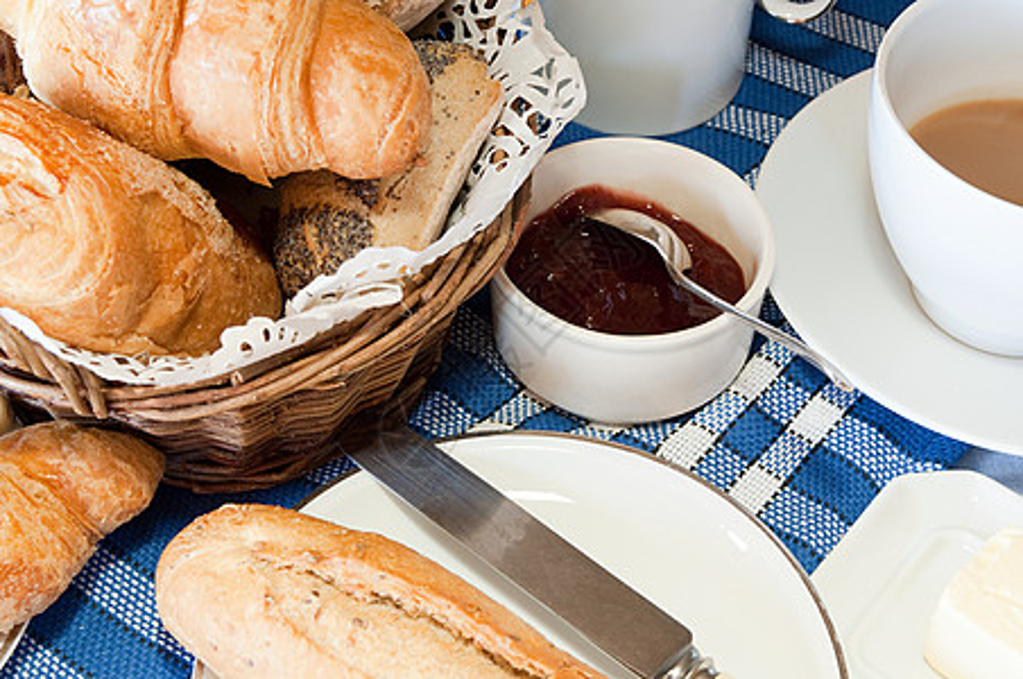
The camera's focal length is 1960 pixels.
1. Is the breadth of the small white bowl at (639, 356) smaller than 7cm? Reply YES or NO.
NO
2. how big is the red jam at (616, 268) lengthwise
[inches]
2.9in
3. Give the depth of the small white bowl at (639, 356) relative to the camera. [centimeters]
59.6cm
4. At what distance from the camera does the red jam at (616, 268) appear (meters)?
0.625m
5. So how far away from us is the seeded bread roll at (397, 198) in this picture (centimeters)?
58.2cm
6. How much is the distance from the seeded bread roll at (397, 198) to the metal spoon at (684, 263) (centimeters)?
10.2cm
